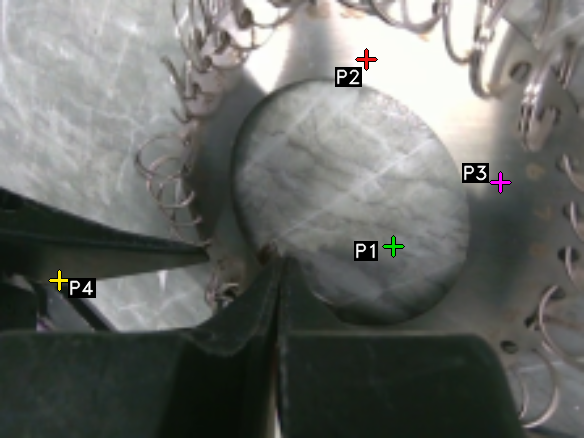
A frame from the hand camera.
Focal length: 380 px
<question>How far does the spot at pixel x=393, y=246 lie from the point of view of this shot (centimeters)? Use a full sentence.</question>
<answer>The camera is separated from the spot at pixel x=393, y=246 by 12.0 cm.</answer>
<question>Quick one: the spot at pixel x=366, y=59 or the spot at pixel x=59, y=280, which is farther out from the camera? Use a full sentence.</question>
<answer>Looking at the spot at pixel x=59, y=280 and the spot at pixel x=366, y=59, the one further back is the spot at pixel x=59, y=280.</answer>
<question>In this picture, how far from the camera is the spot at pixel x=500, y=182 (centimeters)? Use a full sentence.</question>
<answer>The distance from the camera to the spot at pixel x=500, y=182 is 9.3 cm.</answer>
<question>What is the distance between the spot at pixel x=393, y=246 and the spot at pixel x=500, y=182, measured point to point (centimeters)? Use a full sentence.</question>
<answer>The segment joining the spot at pixel x=393, y=246 and the spot at pixel x=500, y=182 has a length of 3.8 cm.</answer>
